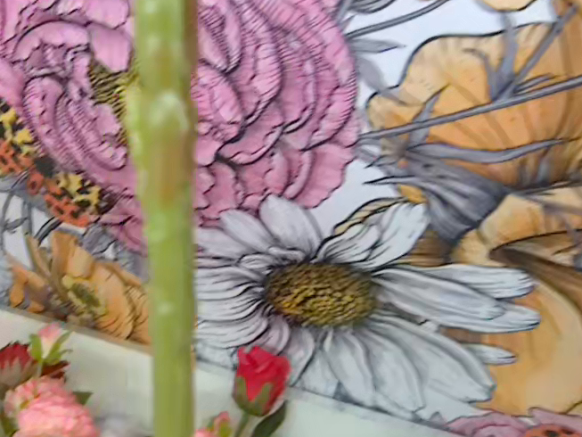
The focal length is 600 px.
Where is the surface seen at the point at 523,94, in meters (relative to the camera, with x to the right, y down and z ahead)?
(0.140, -0.075, 0.413)

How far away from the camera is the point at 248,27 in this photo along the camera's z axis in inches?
16.78

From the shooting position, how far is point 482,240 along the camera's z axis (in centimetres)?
49.0

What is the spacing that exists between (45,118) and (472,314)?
1.338 feet

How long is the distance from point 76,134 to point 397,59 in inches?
11.63

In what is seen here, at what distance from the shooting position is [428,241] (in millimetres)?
503

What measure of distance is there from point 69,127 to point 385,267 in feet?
0.996

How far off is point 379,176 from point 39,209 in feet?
1.189

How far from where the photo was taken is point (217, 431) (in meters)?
0.554

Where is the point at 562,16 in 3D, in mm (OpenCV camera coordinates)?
(151, -111, 379)

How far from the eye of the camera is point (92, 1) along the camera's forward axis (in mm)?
441

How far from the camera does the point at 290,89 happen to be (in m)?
0.450

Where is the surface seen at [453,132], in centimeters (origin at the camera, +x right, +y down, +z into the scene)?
(10.5, -5.7, 44.0)

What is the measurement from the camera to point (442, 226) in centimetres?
49.2

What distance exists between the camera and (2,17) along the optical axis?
0.471 m

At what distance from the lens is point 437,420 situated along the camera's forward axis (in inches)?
25.08

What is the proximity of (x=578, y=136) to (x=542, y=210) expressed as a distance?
5.9 centimetres
